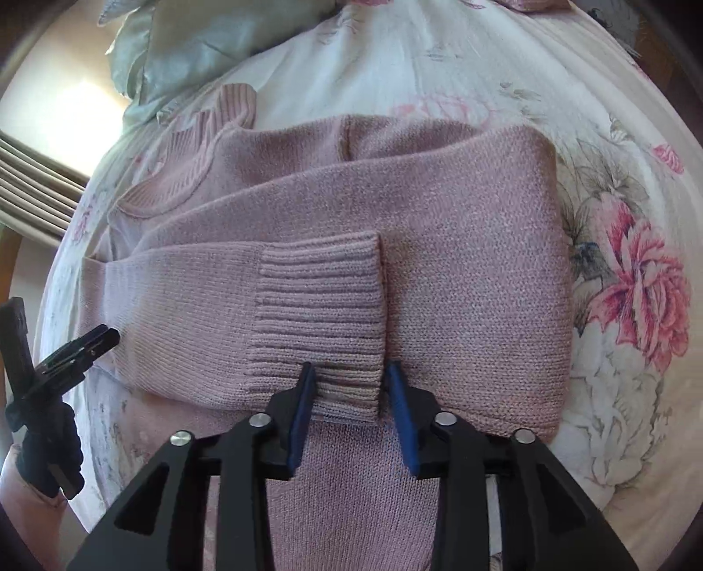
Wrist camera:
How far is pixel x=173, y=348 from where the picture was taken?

14.7 centimeters.

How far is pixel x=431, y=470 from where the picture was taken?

6.4 centimeters.

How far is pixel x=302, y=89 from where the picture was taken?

20.8 centimeters.

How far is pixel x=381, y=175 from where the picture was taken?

12.6 centimeters.

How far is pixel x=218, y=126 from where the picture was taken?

19.6 centimeters.

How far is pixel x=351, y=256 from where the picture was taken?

12.2 centimeters.

